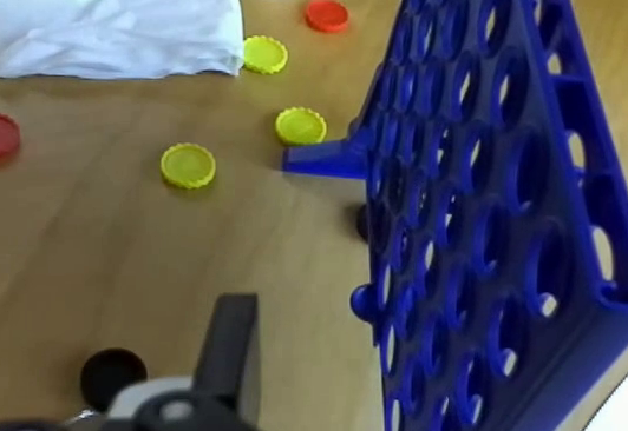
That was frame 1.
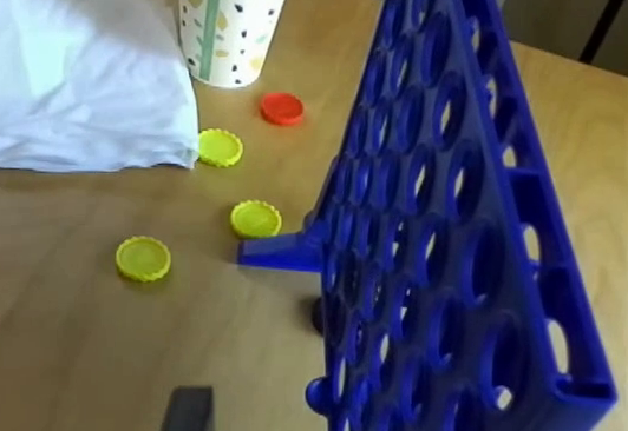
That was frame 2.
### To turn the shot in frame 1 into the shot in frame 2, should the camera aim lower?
no

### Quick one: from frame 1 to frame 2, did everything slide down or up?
down

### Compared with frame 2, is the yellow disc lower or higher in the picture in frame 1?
higher

